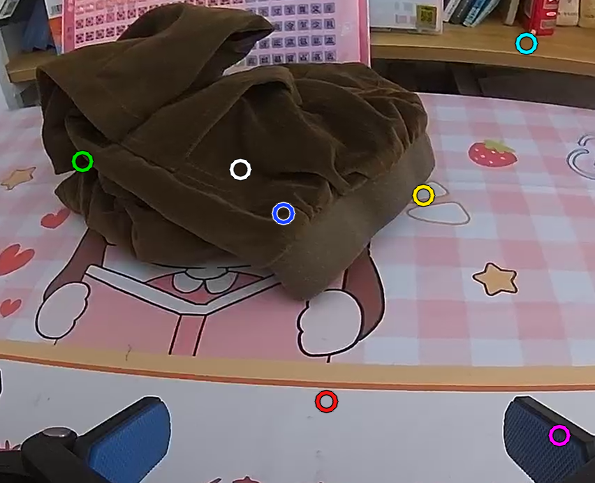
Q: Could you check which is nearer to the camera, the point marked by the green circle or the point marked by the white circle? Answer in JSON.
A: {"value": "point marked by the white circle"}
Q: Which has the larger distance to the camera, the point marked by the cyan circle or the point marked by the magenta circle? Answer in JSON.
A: {"value": "point marked by the cyan circle"}
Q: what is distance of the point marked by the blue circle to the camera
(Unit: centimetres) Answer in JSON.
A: {"value_cm": 25.5}
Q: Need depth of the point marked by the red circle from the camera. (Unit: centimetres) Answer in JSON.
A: {"value_cm": 22.7}
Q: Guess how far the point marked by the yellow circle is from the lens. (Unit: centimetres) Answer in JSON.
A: {"value_cm": 33.9}
